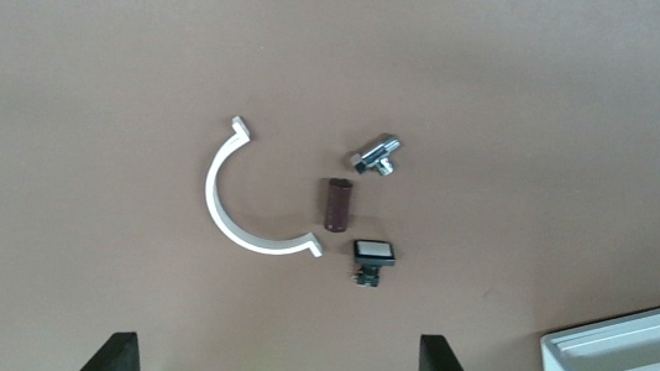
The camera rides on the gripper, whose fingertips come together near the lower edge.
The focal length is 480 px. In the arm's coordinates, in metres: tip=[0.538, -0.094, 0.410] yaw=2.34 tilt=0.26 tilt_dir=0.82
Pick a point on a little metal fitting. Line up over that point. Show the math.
Little metal fitting: at (372, 157)
Where the gripper would land: (294, 113)
Gap right in the image ≈ 0.090 m
Gap up in the image ≈ -0.051 m
Image right, in the arm's axes = (cos(yaw), sin(yaw)) = (cos(2.34), sin(2.34)) = (-0.696, 0.718)
Image up, in the arm's axes = (-sin(yaw), cos(yaw)) = (-0.718, -0.696)
Move = gap right × image right + gap up × image up = 0.090 × (-0.696, 0.718) + (-0.051) × (-0.718, -0.696) = (-0.026, 0.100) m
New position = tip + move = (0.538, -0.094) + (-0.026, 0.100) = (0.512, 0.006) m
Length of the move = √((-0.026)² + 0.100²) = 0.103 m
Lined up before moving (within 0.02 m)? 0.103 ≥ 0.02, so no
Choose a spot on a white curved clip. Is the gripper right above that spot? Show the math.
White curved clip: at (307, 243)
Where the gripper would land: (294, 113)
Gap right in the image ≈ 0.011 m
Gap up in the image ≈ -0.162 m
Image right, in the arm's axes = (cos(yaw), sin(yaw)) = (cos(2.34), sin(2.34)) = (-0.696, 0.718)
Image up, in the arm's axes = (-sin(yaw), cos(yaw)) = (-0.718, -0.696)
Move = gap right × image right + gap up × image up = 0.011 × (-0.696, 0.718) + (-0.162) × (-0.718, -0.696) = (0.109, 0.121) m
New position = tip + move = (0.538, -0.094) + (0.109, 0.121) = (0.647, 0.027) m
Length of the move = √(0.109² + 0.121²) = 0.163 m
Lined up (within 0.02 m)? 0.163 ≥ 0.02, so no
